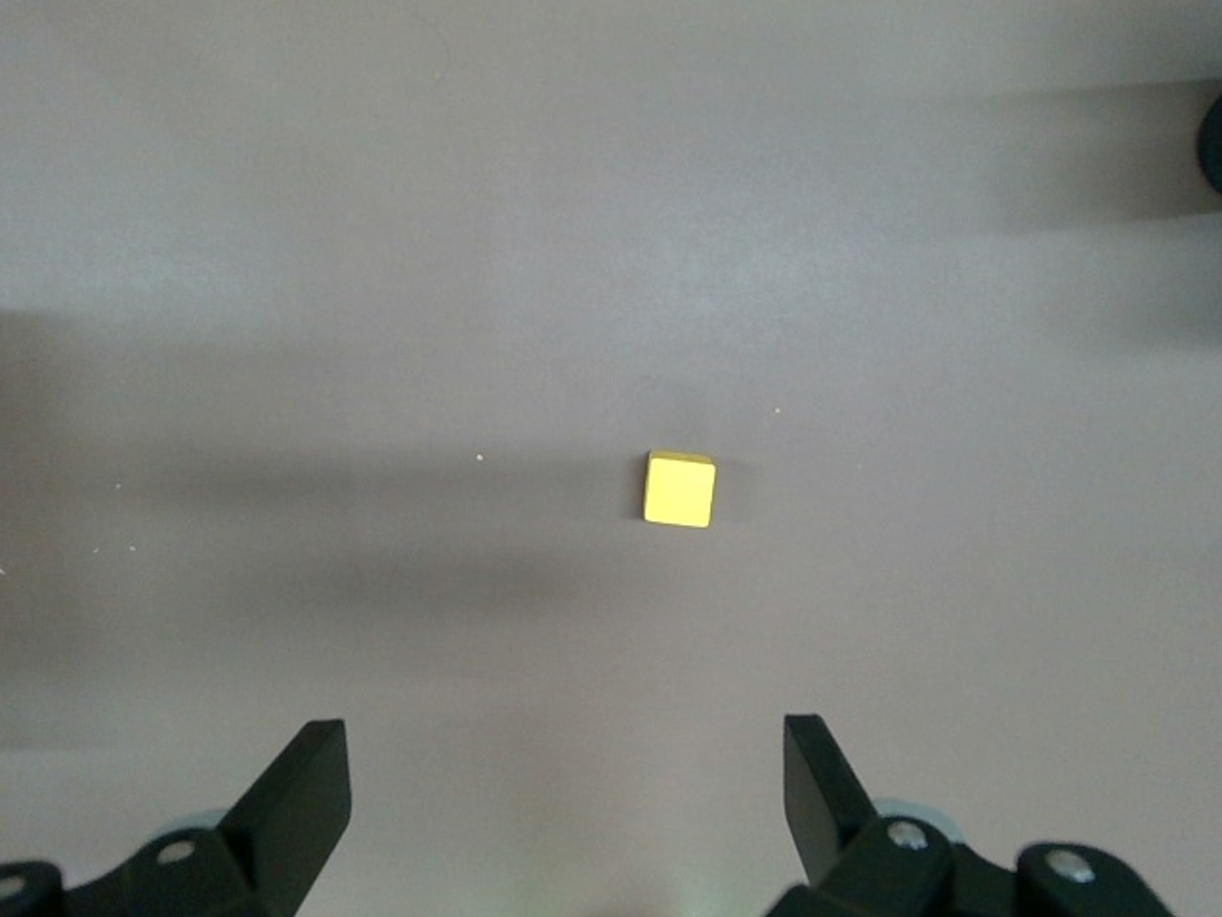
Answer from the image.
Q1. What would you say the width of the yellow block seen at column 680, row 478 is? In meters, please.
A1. roughly 0.052 meters

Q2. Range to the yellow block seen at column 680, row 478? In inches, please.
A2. roughly 22.3 inches

